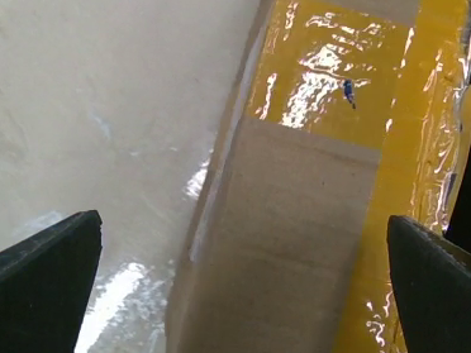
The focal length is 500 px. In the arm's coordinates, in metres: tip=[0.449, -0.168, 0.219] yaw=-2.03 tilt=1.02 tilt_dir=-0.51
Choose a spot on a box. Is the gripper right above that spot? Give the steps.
Box: at (350, 132)
Spot straight below the gripper: (238, 225)
Offset right in the image ≈ 0.040 m
Offset up in the image ≈ 0.033 m
Image right, in the arm's axes = (cos(yaw), sin(yaw)) = (cos(-2.03), sin(-2.03)) = (-0.443, -0.896)
Image up, in the arm's axes = (-sin(yaw), cos(yaw)) = (0.896, -0.443)
Move = offset right × image right + offset up × image up = 0.040 × (-0.443, -0.896) + 0.033 × (0.896, -0.443) = (0.012, -0.050) m
Target = tip + move = (0.449, -0.168) + (0.012, -0.050) = (0.461, -0.218) m
Length of the move = √(0.012² + (-0.050)²) = 0.051 m
Lined up (within 0.02 m)? 0.051 ≥ 0.02, so no
